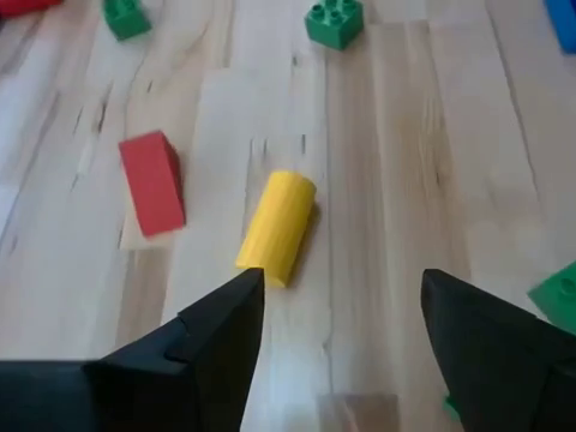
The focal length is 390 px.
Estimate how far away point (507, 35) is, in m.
0.274
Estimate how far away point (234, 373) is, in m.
0.078
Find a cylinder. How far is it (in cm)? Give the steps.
Location: (277, 226)
Opposite edges: (253, 217), (303, 237)
Apparent size = √((303 − 253)² + (237 − 217)²) = 54 px
Real size ≈ 3.0 cm
Distance = focal length × real size ÷ apparent size = 390 × 3.0 ÷ 54 = 21.7 cm
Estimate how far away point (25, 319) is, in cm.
23.9
